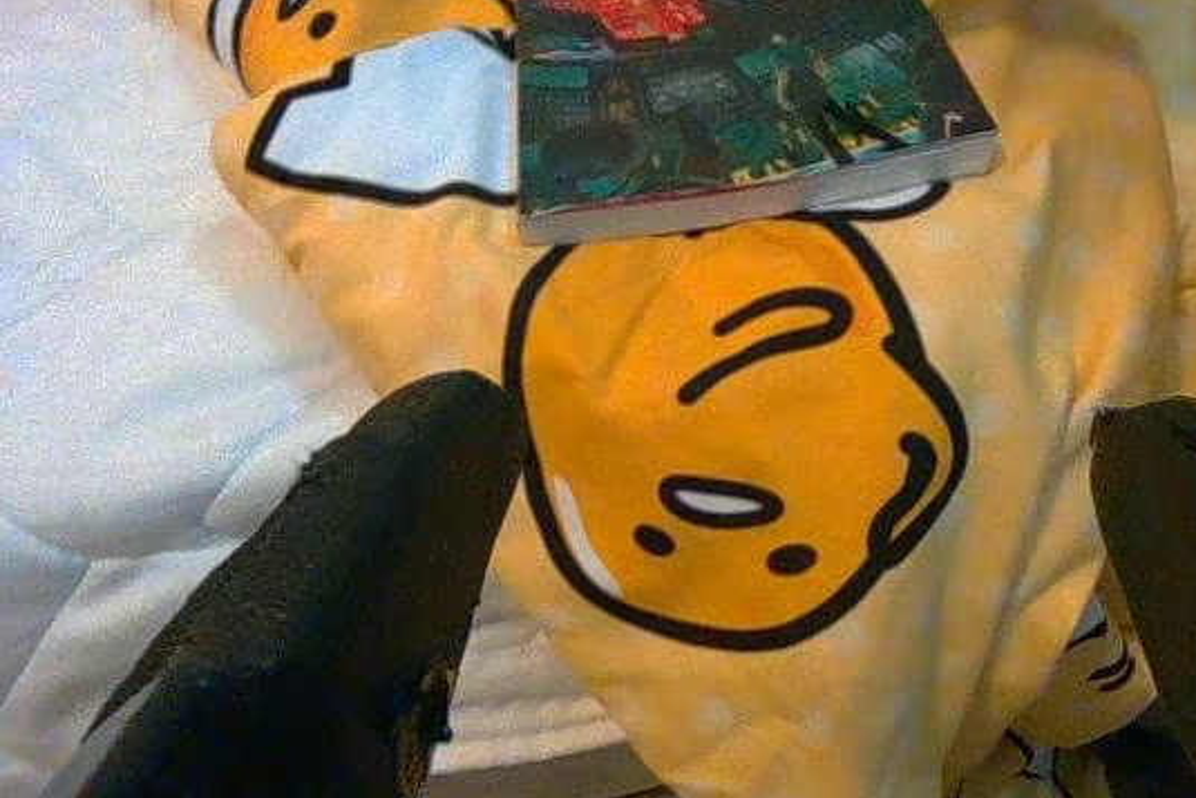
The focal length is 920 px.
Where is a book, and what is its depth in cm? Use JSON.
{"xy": [732, 61], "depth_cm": 29.7}
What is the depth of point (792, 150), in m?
0.268
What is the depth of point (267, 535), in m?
0.069
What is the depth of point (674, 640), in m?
0.248
